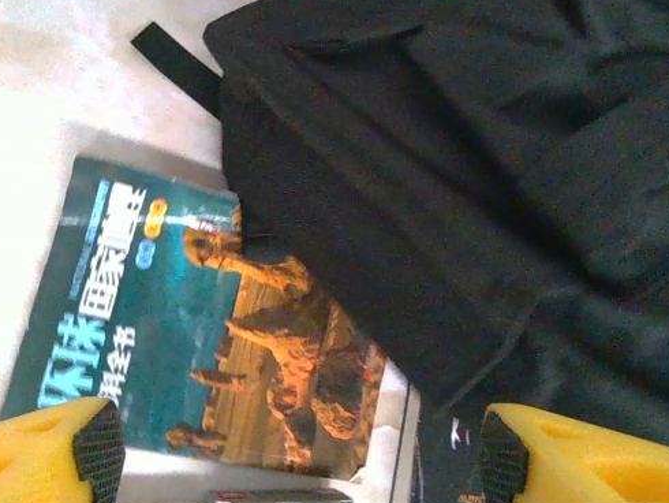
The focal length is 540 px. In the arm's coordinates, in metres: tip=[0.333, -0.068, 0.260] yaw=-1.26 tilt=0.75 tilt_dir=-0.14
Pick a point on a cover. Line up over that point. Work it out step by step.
Cover: pixel (195, 336)
Going straight down, the gripper lands at: (144, 366)
Offset right in the image ≈ 0.030 m
Offset up in the image ≈ 0.018 m
Image right, in the arm's axes = (cos(yaw), sin(yaw)) = (cos(-1.26), sin(-1.26)) = (0.306, -0.952)
Image up, in the arm's axes = (-sin(yaw), cos(yaw)) = (0.952, 0.306)
Move = offset right × image right + offset up × image up = 0.030 × (0.306, -0.952) + 0.018 × (0.952, 0.306) = (0.026, -0.023) m
Goal = tip + move = (0.333, -0.068) + (0.026, -0.023) = (0.359, -0.091) m
Length of the move = √(0.026² + (-0.023)²) = 0.035 m
Already lined up (within 0.02 m)? 0.035 ≥ 0.02, so no
